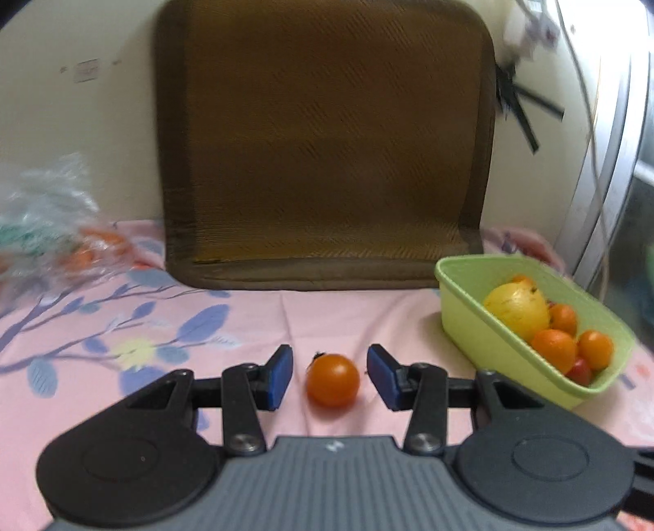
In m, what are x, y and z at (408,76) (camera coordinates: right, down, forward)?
(0.076, -0.212, 0.258)

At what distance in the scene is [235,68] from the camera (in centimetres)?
22.5

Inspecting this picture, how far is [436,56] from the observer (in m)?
0.248

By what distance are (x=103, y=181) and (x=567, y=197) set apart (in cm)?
70.3

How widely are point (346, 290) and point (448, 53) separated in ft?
0.937

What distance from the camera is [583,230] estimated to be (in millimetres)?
417

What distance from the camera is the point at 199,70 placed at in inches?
8.55

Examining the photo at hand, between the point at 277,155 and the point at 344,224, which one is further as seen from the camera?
the point at 344,224

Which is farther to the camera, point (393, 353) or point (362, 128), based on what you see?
point (362, 128)

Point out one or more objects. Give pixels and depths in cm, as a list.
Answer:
- yellow fruit [516, 306]: 19.5 cm
- brown mat [323, 143]: 28.3 cm
- green tub [470, 327]: 20.0 cm
- pink cloth [123, 327]: 18.9 cm
- small orange fruit [333, 380]: 15.8 cm

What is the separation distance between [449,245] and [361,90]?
21.0cm

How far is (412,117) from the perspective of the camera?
0.283 m

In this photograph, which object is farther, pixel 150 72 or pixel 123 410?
pixel 150 72

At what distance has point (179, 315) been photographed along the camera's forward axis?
0.214m

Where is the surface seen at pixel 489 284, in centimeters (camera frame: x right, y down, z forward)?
(15.6, 0.3, 28.0)

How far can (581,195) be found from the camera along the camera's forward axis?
1.324 ft

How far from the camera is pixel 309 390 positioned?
163 millimetres

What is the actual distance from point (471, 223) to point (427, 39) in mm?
241
